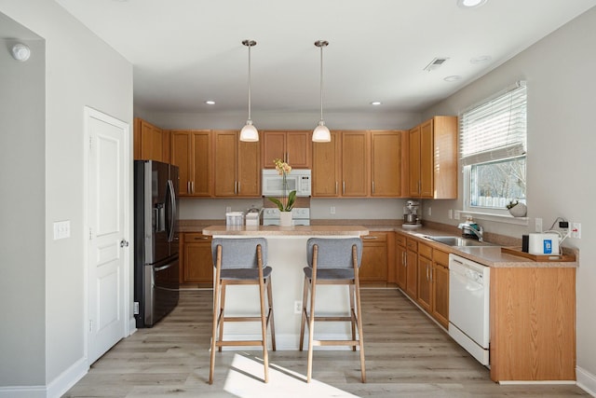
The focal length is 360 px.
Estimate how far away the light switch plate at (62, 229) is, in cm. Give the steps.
Edge pixels: (62, 220), (62, 239)
Physical span ≈ 12.5 cm
Apparent span = 239 - 220 = 19 px
Depth = focal length × physical span / apparent span = 360 × 12.5 / 19 = 236.8 cm
